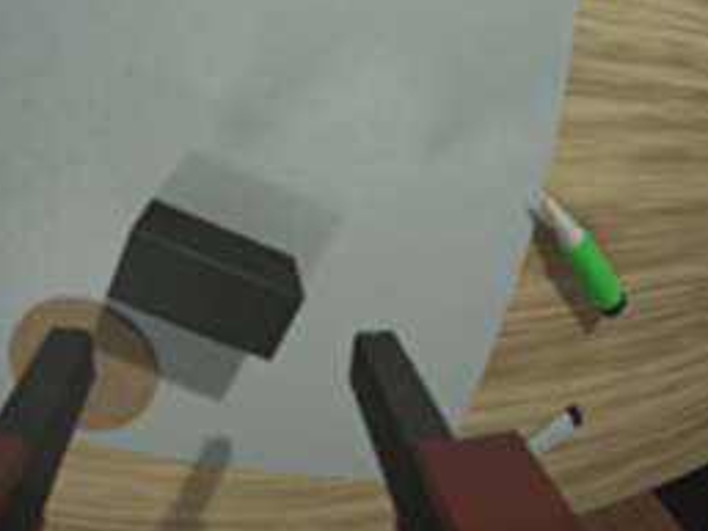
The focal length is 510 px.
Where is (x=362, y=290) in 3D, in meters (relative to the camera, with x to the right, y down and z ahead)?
(0.004, 0.013, 0.265)

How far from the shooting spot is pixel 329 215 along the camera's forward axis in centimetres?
24.6

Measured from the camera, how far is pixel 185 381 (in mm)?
265

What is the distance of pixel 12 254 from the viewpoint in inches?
8.64

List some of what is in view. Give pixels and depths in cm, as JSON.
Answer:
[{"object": "block", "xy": [207, 279], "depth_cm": 19.4}, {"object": "marker", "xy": [588, 262], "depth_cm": 27.1}, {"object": "coaster", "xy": [114, 359], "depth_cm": 24.8}, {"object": "plug", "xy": [555, 430], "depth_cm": 32.8}]

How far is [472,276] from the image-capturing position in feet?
0.91

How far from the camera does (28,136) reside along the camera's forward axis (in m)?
0.20

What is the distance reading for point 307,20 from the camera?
211mm

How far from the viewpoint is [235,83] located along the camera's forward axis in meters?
0.21

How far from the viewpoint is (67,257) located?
226 millimetres
